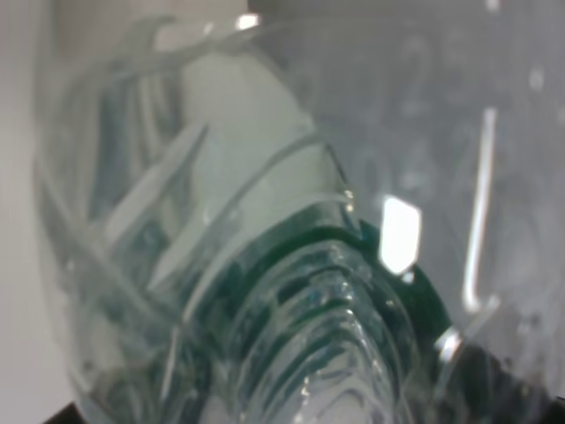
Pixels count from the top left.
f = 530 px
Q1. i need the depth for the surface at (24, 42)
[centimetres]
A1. 17.4 cm

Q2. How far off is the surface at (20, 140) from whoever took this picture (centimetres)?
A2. 17.8 cm

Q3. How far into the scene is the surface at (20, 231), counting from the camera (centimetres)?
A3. 18.2 cm

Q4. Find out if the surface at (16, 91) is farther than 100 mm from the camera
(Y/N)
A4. Y

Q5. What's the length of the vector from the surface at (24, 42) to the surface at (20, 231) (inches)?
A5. 2.4 in

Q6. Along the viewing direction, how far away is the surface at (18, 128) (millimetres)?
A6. 177 mm

